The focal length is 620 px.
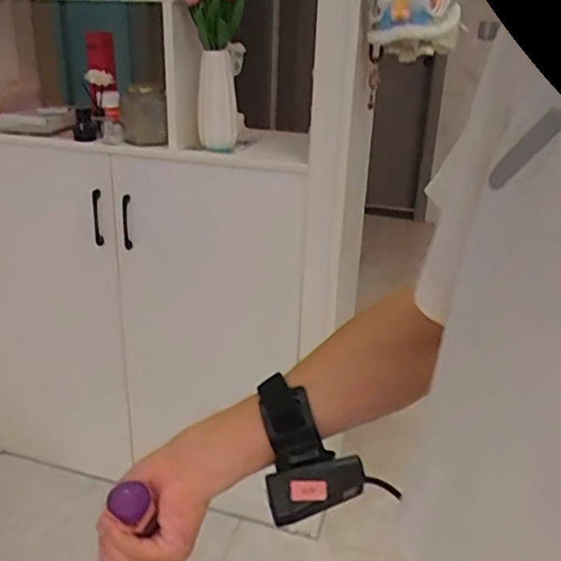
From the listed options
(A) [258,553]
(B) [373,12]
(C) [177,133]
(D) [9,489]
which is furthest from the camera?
(D) [9,489]

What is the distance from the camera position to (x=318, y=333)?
1.319 metres

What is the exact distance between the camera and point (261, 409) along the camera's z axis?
1.501ft

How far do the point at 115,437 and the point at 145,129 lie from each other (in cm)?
113.2

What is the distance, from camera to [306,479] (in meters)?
0.436

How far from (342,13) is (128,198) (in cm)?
57.4

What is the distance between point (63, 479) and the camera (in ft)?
6.108

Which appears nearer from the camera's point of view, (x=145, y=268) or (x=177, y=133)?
(x=177, y=133)

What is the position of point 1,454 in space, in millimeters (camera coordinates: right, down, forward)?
(-811, 507, 1767)

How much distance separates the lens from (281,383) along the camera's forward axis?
1.524 feet

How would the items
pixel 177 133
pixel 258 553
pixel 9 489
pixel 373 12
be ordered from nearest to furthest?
pixel 373 12 < pixel 177 133 < pixel 258 553 < pixel 9 489

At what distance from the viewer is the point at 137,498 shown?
0.441 metres

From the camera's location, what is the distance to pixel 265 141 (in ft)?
4.776

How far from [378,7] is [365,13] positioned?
0.025m

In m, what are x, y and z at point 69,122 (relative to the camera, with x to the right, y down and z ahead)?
(-0.491, -0.367, 1.414)

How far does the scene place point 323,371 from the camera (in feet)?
1.510

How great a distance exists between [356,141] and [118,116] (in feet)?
1.824

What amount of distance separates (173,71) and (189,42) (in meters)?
0.080

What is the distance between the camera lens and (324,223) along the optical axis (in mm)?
1220

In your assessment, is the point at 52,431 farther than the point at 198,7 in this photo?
Yes

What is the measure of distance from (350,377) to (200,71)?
3.056 ft

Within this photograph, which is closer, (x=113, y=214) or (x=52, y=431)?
(x=113, y=214)

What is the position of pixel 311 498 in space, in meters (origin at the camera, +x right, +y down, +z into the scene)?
(0.022, 0.152, 0.431)
